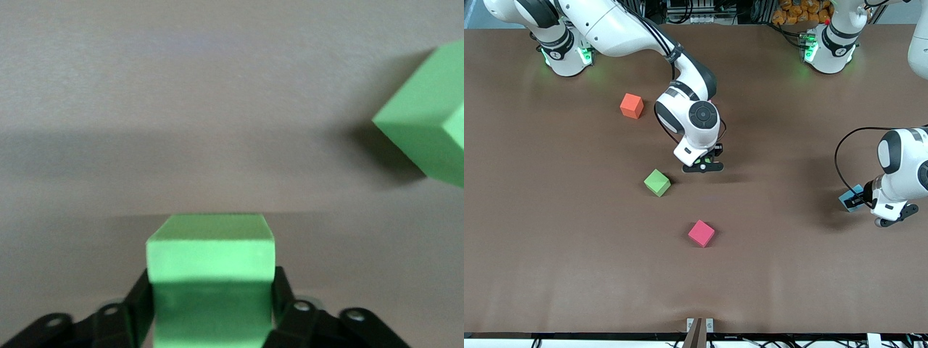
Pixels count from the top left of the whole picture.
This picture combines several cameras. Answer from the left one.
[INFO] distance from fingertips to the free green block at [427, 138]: 13.6 centimeters.
